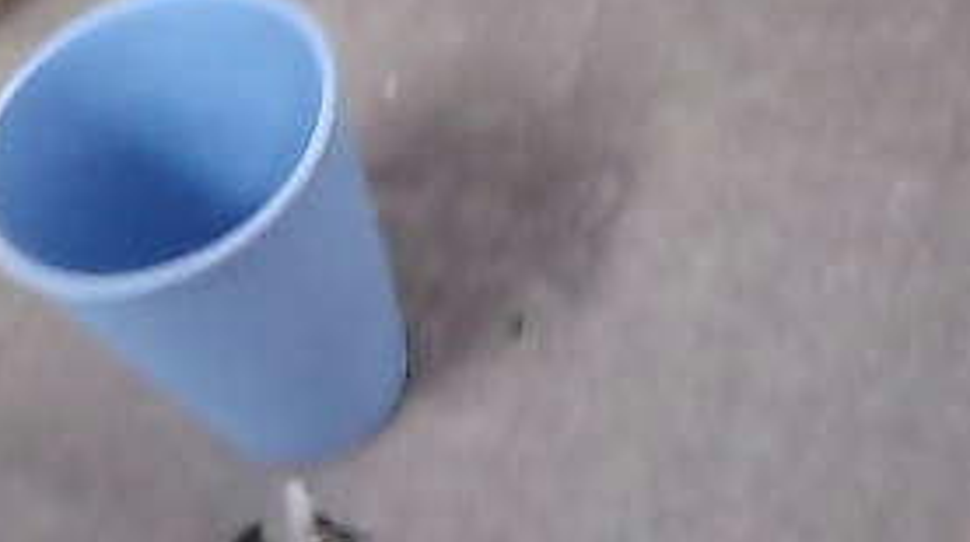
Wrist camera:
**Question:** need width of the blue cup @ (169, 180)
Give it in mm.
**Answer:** Approximately 76 mm.

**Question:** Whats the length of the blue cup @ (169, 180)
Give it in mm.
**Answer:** Approximately 113 mm.

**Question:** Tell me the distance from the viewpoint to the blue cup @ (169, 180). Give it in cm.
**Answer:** Approximately 38.9 cm.

